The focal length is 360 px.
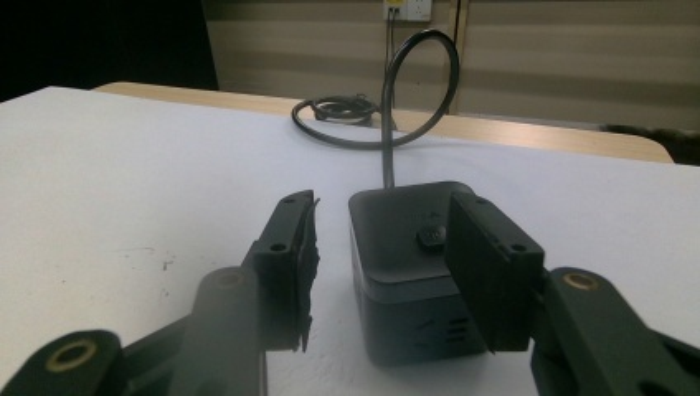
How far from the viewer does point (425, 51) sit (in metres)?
1.342

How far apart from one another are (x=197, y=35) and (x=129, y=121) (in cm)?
98.6

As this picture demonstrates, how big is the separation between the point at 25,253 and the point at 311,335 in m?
0.208

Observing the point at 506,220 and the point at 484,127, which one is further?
the point at 484,127

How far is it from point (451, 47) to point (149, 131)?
322mm

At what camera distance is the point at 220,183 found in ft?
0.964

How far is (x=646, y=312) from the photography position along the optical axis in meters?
0.180

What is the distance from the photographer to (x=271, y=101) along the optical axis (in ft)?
1.657

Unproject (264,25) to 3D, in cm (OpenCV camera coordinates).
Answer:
(-35.1, -71.7, 148.8)

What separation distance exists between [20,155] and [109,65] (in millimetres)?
806

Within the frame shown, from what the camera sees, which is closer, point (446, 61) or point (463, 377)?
point (463, 377)

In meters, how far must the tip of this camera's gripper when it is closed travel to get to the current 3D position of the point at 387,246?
0.033

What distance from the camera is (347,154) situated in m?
0.325

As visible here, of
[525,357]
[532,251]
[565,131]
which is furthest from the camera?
[565,131]

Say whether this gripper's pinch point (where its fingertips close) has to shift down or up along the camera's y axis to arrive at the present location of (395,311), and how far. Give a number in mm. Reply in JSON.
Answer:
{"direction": "down", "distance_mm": 37}

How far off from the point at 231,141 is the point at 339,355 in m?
0.260

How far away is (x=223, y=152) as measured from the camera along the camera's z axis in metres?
0.339

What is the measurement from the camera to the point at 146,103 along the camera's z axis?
46.2 centimetres

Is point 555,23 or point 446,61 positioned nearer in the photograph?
point 555,23

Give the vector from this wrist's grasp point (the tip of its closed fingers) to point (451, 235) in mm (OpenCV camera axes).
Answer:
(19, 4, -14)

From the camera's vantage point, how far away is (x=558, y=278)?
6.6 cm

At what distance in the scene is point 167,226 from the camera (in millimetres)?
251

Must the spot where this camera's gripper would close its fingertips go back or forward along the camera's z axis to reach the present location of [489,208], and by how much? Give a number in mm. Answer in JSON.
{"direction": "back", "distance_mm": 21}

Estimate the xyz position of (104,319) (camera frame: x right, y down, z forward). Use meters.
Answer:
(-0.130, 0.065, 0.189)

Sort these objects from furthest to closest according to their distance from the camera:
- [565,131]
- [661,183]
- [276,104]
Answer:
1. [276,104]
2. [565,131]
3. [661,183]

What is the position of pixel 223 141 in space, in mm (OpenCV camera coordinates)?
(-126, -57, 361)

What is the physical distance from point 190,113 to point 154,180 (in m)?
0.151
